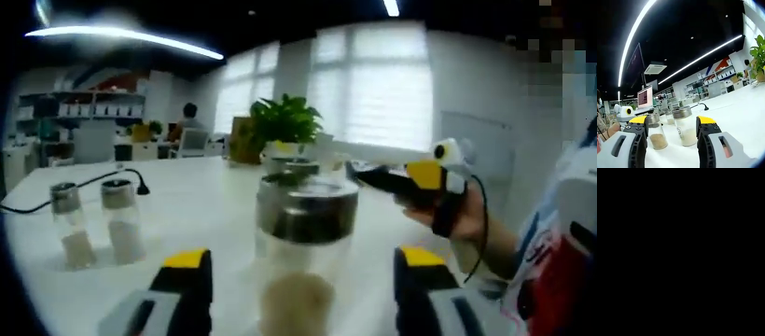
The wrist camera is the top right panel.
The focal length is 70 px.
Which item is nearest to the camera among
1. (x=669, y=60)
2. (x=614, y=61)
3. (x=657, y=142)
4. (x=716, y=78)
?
(x=657, y=142)

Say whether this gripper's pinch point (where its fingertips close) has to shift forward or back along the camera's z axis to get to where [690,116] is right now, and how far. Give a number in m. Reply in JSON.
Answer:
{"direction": "forward", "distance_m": 0.060}

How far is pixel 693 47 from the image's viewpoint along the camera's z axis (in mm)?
2929

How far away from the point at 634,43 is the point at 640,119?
241.3 centimetres

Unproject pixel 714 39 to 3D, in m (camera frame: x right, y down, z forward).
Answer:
(1.537, -1.961, 2.595)

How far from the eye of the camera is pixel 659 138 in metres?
0.172

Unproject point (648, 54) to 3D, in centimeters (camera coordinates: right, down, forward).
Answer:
(-118.9, -110.9, 236.2)

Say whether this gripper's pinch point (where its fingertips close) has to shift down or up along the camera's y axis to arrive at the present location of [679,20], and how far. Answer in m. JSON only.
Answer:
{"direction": "up", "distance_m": 1.789}

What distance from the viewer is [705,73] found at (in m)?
5.380

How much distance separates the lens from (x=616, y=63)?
6.515 feet

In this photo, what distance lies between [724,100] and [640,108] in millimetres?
945

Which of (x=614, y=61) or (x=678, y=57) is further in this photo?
(x=678, y=57)

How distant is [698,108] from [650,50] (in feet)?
8.022

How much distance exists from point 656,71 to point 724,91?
3.172 meters

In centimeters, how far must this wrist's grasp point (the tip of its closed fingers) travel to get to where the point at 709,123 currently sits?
6.2

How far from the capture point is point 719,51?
392.9 cm

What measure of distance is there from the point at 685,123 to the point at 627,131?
0.511 ft

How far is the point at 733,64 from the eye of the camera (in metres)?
3.844

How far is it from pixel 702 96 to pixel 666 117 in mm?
5131

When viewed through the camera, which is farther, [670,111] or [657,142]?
[670,111]

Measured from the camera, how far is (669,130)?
32.2 cm

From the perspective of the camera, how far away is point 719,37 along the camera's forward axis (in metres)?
2.535

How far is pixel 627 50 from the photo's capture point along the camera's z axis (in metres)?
1.594

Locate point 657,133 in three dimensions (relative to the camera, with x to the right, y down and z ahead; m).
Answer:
(-0.066, 0.148, 0.176)

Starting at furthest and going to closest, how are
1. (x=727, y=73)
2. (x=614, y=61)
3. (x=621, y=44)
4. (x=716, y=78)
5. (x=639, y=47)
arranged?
(x=716, y=78) > (x=727, y=73) > (x=614, y=61) > (x=621, y=44) > (x=639, y=47)

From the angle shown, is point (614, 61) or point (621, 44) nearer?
point (621, 44)

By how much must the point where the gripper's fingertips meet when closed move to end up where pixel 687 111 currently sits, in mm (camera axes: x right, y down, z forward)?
(20, 17, 60)
